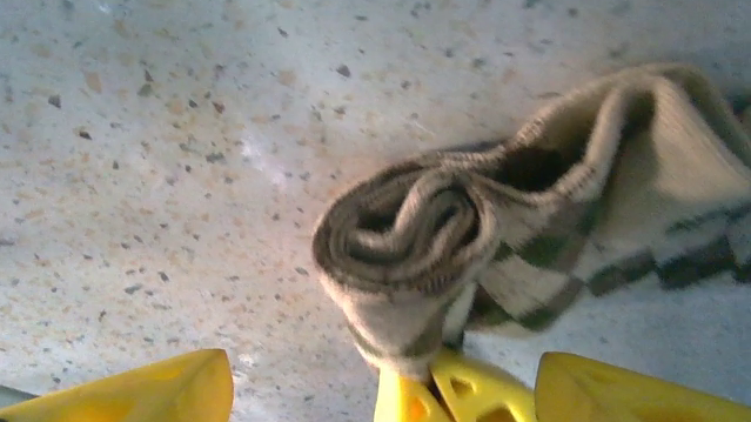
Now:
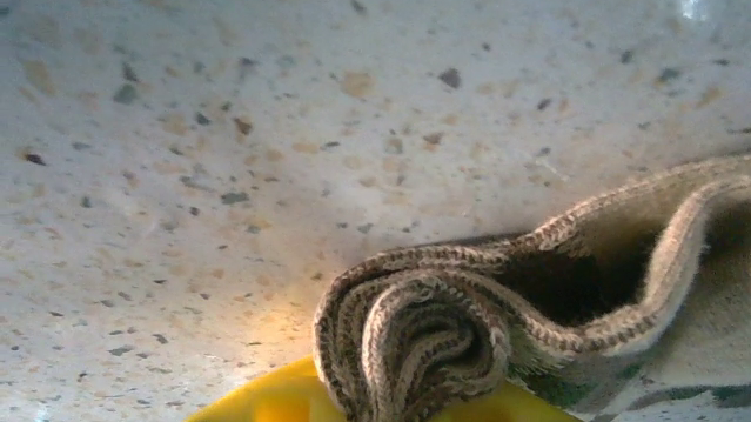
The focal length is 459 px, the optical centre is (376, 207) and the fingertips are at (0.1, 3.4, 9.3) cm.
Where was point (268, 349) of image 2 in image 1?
[244, 284]
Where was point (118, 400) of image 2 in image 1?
[128, 338]
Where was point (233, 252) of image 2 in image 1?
[215, 199]
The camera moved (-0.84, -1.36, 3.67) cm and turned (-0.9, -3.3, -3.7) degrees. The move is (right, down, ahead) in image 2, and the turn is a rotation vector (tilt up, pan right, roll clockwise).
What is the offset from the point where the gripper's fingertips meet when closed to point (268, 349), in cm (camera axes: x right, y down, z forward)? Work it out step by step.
Same point in image 1: (244, 284)
Lens distortion: small
Corrected for the turn = (244, 284) rotated by (0.9, 3.3, 3.7) degrees = (268, 268)
Disparity in y = 268 - 349 = -81 px
Pixels from centre = 268 - 207 = 61 px
Depth = (focal length * move down - pixels from centre * move ahead) / disparity = (459 * (-1.36) - 61 * 3.67) / (-81) = (-624.24 - 223.87) / (-81) = -848.11 / (-81) = 10.5 cm
Right of the camera = (x - centre x) * depth / focal length = (268 - 376) * 10.5 / 459 = -2.5 cm
Down from the camera = (y - centre y) * depth / focal length = (349 - 207) * 10.5 / 459 = 3.2 cm
From the fingertips = (right, down, depth) - fingertips = (-2.5, 3.2, 10.5) - (0.1, 3.4, 9.3) = (-2.6, -0.2, 1.2) cm
Between the fingers? maybe
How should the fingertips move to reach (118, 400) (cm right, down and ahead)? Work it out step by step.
Same point in image 1: (128, 338)
Lens distortion: small
Corrected for the turn = (128, 338) rotated by (0.9, 3.3, 3.7) degrees = (155, 312)
Disparity in y = 312 - 400 = -88 px
Pixels from centre = 312 - 207 = 105 px
Depth = (focal length * move down - pixels from centre * move ahead) / disparity = (459 * (-1.36) - 105 * 3.67) / (-88) = (-624.24 - 385.35) / (-88) = -1009.59 / (-88) = 11.5 cm
Right of the camera ~ -6.6 cm
Down from the camera ~ 4.9 cm
From the fingertips = (right, down, depth) - fingertips = (-6.6, 4.9, 11.5) - (0.1, 3.4, 9.3) = (-6.7, 1.5, 2.2) cm
Between the fingers? no
